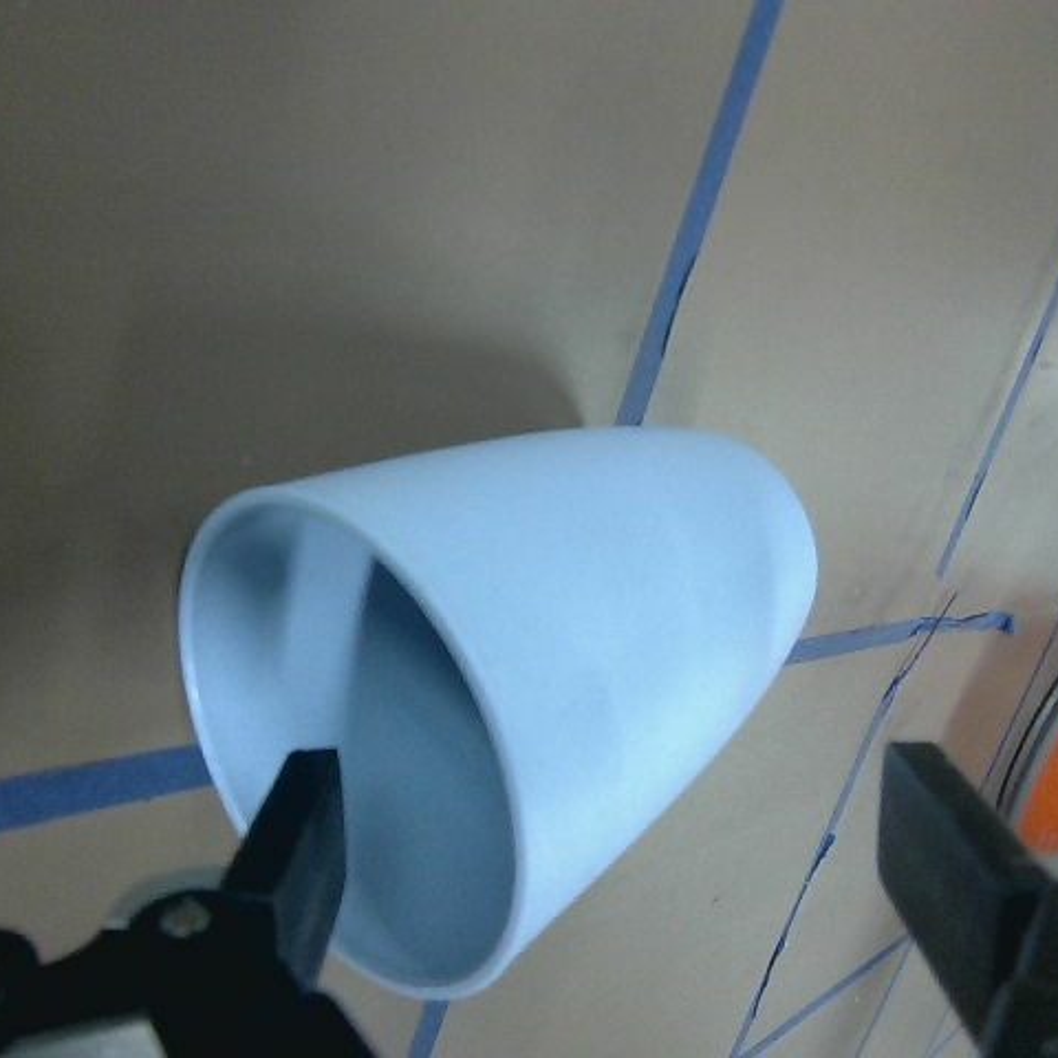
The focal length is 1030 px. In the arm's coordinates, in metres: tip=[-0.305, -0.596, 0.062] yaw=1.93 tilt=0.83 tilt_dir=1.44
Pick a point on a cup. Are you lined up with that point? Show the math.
Cup: at (527, 629)
Going straight down, the gripper lands at: (612, 775)
Offset right in the image ~ -0.014 m
Offset up in the image ~ 0.034 m
Image right, in the arm's axes = (cos(yaw), sin(yaw)) = (cos(1.93), sin(1.93)) = (-0.352, 0.936)
Image up, in the arm's axes = (-sin(yaw), cos(yaw)) = (-0.936, -0.352)
Move = offset right * image right + offset up * image up = -0.014 * (-0.352, 0.936) + 0.034 * (-0.936, -0.352) = (-0.027, -0.025) m
Target = tip + move = (-0.305, -0.596) + (-0.027, -0.025) = (-0.332, -0.621) m
Length of the move = sqrt((-0.027)**2 + (-0.025)**2) = 0.037 m
Lined up (within 0.02 m)? 0.037 >= 0.02, so no
